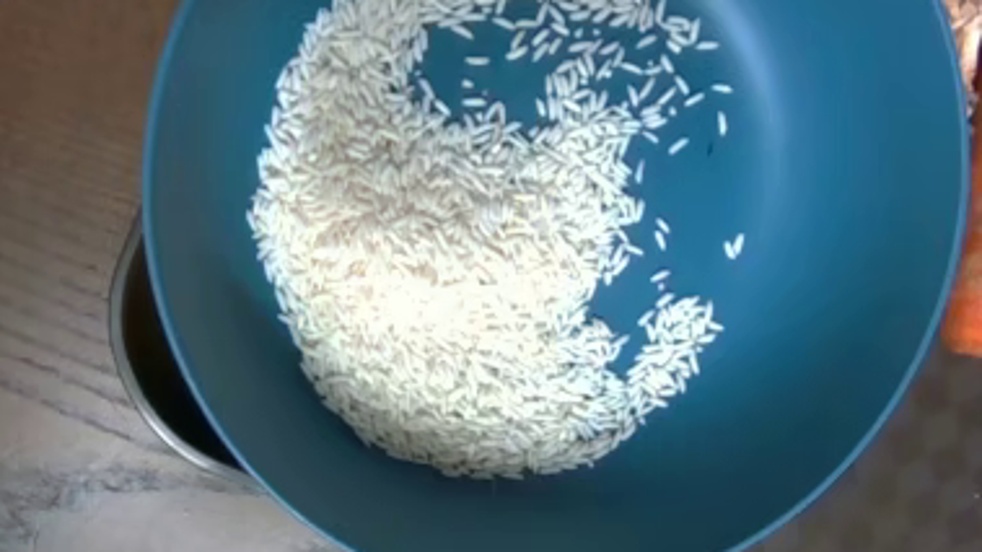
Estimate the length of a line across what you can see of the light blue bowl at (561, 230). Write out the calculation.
Real span ≈ 19.8 cm
Endpoints: (146, 230), (959, 230)
Span in the image = 959 − 146 = 813 px
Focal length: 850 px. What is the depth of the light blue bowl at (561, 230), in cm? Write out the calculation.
Distance = focal length × real span ÷ span in the image = 850 × 19.8 ÷ 813 = 20.7 cm
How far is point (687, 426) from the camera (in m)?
0.25
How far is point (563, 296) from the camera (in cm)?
24.6
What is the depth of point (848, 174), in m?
0.23
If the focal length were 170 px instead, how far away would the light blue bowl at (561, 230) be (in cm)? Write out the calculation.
Distance = focal length × real span ÷ span in the image = 170 × 19.8 ÷ 813 = 4.1 cm
